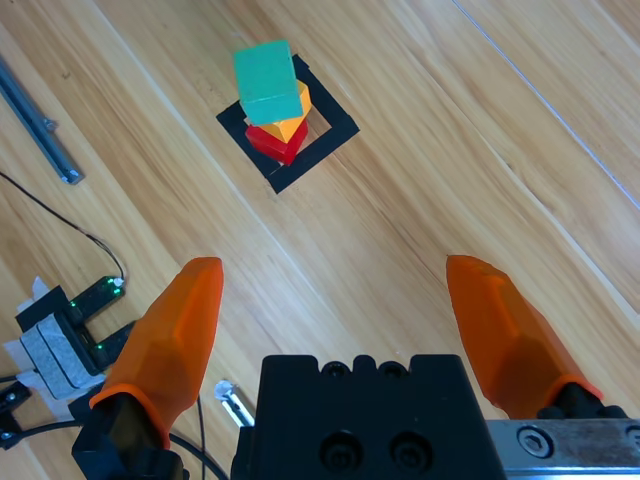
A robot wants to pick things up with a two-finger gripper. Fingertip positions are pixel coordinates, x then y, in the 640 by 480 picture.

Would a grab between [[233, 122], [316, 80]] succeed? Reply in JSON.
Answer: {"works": true}

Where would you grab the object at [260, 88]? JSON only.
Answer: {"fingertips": [[233, 104], [313, 86]]}

